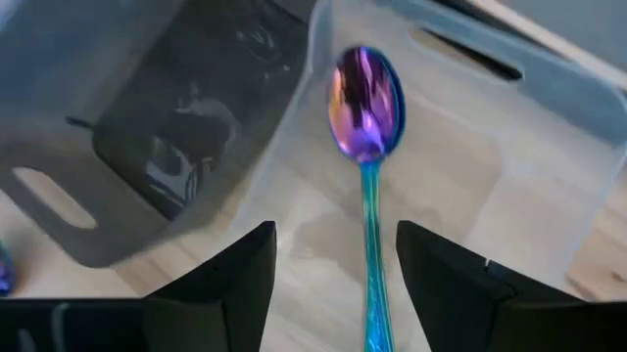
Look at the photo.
<question>For alignment with the purple-bowled teal spoon located at 366,103, how should the TCP move sideways and vertically in the tool frame? I need it in inches.</question>
<answer>0.8 in to the right; 1.2 in up</answer>
<question>For alignment with the long handle located at 379,337, how should the TCP move sideways and vertically in the tool frame? I need it in inches.</question>
<answer>1.2 in to the right; 4.0 in down</answer>
<question>How far ahead of the fingertips, along the approach axis, is the long handle located at 379,337? I need it in inches.</question>
<answer>about 1.9 in</answer>
<question>How far must the jaws travel forward to reach the level of the purple-bowled teal spoon located at 366,103? I need it in inches.</question>
<answer>about 3.5 in</answer>
